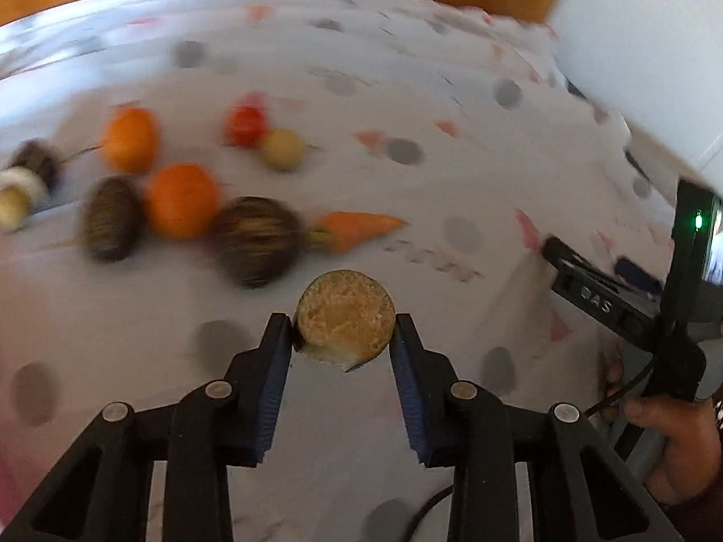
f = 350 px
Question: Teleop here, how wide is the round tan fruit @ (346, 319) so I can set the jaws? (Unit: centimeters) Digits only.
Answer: 3.1

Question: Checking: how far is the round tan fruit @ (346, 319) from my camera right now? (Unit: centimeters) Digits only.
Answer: 10.5

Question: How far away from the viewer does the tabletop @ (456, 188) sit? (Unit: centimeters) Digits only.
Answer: 24.6

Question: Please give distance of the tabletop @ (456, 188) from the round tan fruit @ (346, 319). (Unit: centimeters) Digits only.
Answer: 17.4

